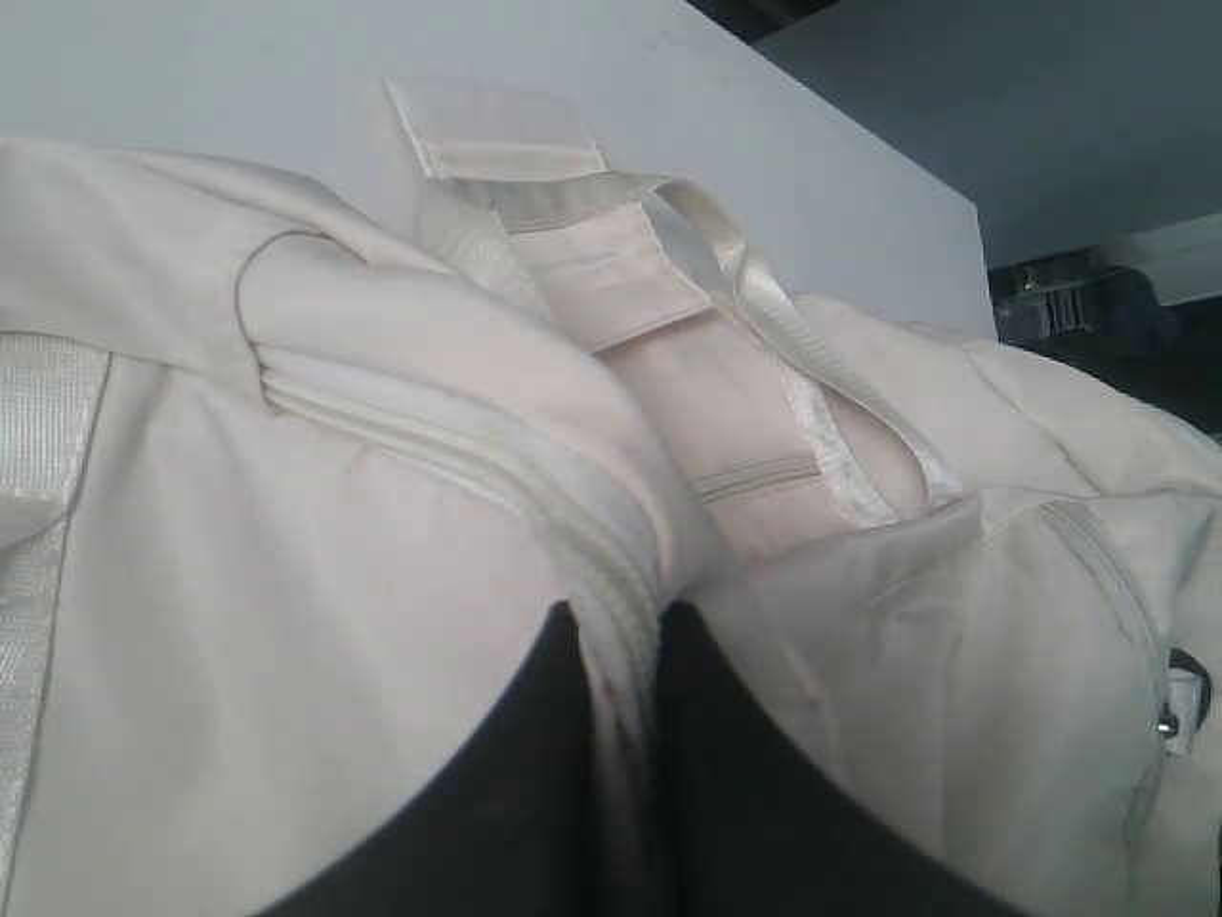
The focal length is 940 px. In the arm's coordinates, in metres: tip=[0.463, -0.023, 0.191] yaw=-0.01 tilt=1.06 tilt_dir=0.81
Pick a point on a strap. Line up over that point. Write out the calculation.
Strap: at (52, 377)
Where the gripper would land: (161, 697)
Gap right in the picture ≈ -0.026 m
Gap up in the picture ≈ 0.064 m
Picture right, in the arm's axes = (cos(yaw), sin(yaw)) = (cos(-0.01), sin(-0.01)) = (1.000, -0.010)
Picture up, in the arm's axes = (-sin(yaw), cos(yaw)) = (0.010, 1.000)
Move = gap right · picture right + gap up · picture up = -0.026 · (1.000, -0.010) + 0.064 · (0.010, 1.000) = (-0.025, 0.064) m
Target = tip + move = (0.463, -0.023) + (-0.025, 0.064) = (0.438, 0.041) m
Distance to move = √((-0.025)² + 0.064²) = 0.069 m
Lined up before moving (within 0.02 m)? 0.069 ≥ 0.02, so no
